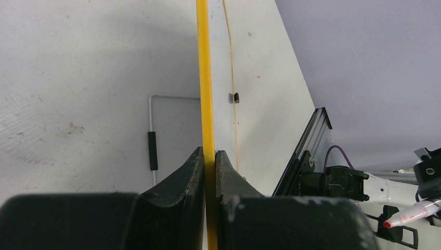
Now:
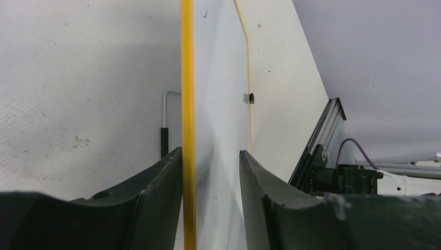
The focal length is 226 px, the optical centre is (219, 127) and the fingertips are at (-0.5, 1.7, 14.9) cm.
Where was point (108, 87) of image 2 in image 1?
[104, 79]
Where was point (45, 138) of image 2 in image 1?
[40, 122]
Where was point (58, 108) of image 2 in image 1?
[55, 94]
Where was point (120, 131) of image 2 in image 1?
[114, 123]
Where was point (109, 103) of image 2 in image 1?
[105, 94]
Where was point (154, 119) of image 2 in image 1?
[142, 118]
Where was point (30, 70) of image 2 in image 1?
[31, 56]
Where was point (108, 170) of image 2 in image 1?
[101, 159]
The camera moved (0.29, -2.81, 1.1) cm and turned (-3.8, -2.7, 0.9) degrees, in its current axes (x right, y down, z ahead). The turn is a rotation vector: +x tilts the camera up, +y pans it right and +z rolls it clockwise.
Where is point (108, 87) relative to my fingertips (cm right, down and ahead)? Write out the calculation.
In image 1: (104, 79)
Lens distortion: small
Corrected for the turn = (104, 79) rotated by (3.8, 2.7, -0.9) degrees = (115, 66)
Disparity in y = 66 - 87 = -21 px
Pixels from centre = 66 - 127 = -61 px
Depth = (focal length * move down - pixels from centre * move ahead) / disparity = (226 * (-2.81) - (-61) * 1.1) / (-21) = (-635.06 - (-67.1)) / (-21) = -567.96 / (-21) = 27.0 cm
Right of the camera = (x - centre x) * depth / focal length = (108 - 219) * 27.0 / 226 = -13.3 cm
Down from the camera = (y - centre y) * depth / focal length = (87 - 127) * 27.0 / 226 = -4.8 cm
From the fingertips = (right, down, depth) - fingertips = (-13.3, -4.8, 27.0) - (-0.5, 1.7, 14.9) = (-12.8, -6.5, 12.1) cm
Between the fingers? no
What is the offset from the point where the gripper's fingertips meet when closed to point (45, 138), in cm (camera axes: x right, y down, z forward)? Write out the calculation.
In image 1: (40, 122)
Lens distortion: small
Corrected for the turn = (40, 122) rotated by (3.8, 2.7, -0.9) degrees = (56, 110)
Disparity in y = 110 - 138 = -28 px
Pixels from centre = 110 - 127 = -17 px
Depth = (focal length * move down - pixels from centre * move ahead) / disparity = (226 * (-2.81) - (-17) * 1.1) / (-28) = (-635.06 - (-18.7)) / (-28) = -616.36 / (-28) = 22.0 cm
Right of the camera ~ -17.2 cm
Down from the camera ~ 1.1 cm
From the fingertips = (right, down, depth) - fingertips = (-17.2, 1.1, 22.0) - (-0.5, 1.7, 14.9) = (-16.7, -0.6, 7.1) cm
Between the fingers? no
